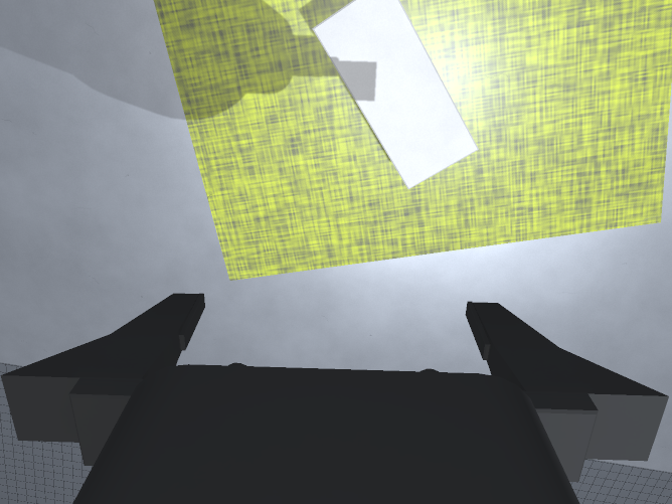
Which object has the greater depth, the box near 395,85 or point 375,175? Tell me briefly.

Looks like point 375,175.

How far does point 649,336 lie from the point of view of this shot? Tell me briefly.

43.8 centimeters, roughly.

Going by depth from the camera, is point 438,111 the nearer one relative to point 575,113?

Yes

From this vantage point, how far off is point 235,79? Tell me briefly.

Estimated at 36.7 centimeters.

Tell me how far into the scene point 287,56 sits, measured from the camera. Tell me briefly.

I'd say 36.1 centimeters.

